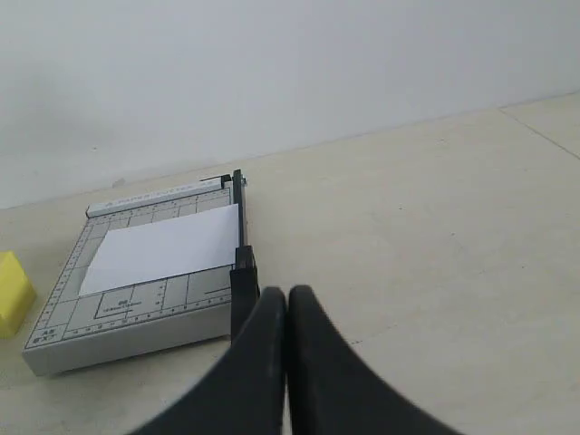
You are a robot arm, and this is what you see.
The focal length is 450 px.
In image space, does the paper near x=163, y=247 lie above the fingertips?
yes
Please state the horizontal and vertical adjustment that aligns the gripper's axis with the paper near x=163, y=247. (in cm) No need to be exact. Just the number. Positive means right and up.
[-12, -13]
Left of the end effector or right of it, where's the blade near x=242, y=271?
left
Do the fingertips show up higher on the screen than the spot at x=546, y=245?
no
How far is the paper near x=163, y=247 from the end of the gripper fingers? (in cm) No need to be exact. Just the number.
35
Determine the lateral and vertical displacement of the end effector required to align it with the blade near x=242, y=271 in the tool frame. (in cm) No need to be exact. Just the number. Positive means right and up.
[-3, -10]
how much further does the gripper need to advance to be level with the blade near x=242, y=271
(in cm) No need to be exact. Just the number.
20
